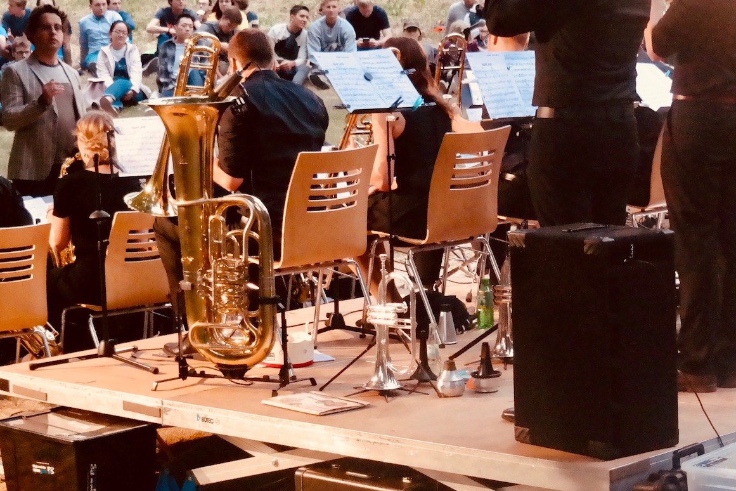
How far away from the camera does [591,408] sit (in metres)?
4.80

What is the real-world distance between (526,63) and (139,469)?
97.1 inches

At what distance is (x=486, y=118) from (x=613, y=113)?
2.03 m

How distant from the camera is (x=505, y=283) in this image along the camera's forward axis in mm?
6650

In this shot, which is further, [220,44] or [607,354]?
[220,44]

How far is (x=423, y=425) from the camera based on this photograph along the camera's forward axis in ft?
17.7

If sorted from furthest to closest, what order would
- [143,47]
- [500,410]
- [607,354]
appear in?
[143,47] > [500,410] > [607,354]

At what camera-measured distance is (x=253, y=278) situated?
19.7 feet

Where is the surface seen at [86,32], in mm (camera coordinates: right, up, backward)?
(-2871, 2176, -16629)

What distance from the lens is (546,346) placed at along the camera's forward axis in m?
4.86

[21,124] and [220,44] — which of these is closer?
[220,44]

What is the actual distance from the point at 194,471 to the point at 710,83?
2306 mm

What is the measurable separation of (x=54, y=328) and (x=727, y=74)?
3718mm

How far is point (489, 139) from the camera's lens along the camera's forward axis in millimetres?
6413

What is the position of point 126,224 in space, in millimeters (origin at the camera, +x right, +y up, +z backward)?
(-1038, 93, -7034)

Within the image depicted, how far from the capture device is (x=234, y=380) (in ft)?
20.3

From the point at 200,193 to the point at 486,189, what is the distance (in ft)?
4.01

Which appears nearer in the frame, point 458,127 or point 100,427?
point 100,427

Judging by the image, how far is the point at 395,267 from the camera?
7.22 m

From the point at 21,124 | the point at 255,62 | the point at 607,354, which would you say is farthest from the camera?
the point at 21,124

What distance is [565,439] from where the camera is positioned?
4863mm

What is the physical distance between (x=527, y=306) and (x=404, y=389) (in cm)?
119

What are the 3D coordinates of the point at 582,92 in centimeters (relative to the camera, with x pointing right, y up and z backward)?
(69, 50, -520)
